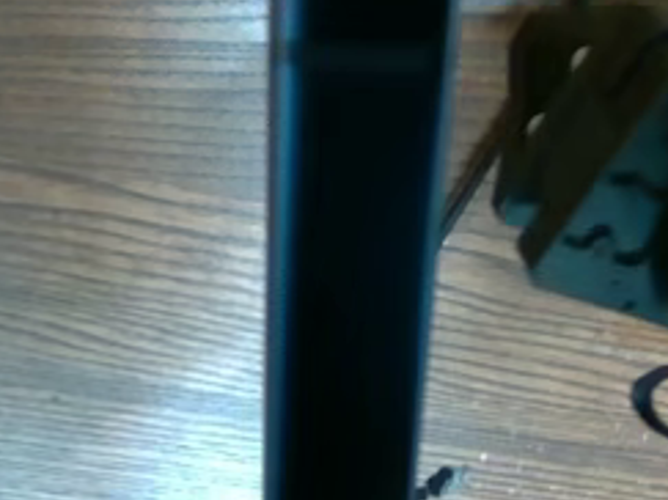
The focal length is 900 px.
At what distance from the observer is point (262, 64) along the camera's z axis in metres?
0.295

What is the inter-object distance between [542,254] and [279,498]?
173 mm

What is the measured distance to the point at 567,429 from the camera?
0.350m

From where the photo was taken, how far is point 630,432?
1.164 ft

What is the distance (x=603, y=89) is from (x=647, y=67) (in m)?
0.014

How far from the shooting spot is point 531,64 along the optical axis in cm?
27.4

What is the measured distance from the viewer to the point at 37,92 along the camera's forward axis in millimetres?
287

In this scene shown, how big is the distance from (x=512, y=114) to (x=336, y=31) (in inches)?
9.02

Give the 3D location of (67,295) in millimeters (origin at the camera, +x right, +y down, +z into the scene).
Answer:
(-93, 16, 307)

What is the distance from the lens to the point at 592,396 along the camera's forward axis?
0.348 meters

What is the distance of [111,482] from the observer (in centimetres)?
32.9

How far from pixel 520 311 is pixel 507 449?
0.056 meters

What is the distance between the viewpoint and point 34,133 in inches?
11.45

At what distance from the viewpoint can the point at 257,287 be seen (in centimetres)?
31.6

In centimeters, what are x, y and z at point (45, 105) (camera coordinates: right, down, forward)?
(-9.5, -4.7, 28.9)

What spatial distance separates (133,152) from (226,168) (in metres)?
0.032

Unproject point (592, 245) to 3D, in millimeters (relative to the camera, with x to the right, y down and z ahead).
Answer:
(61, -1, 217)

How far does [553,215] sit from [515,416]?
0.147 m
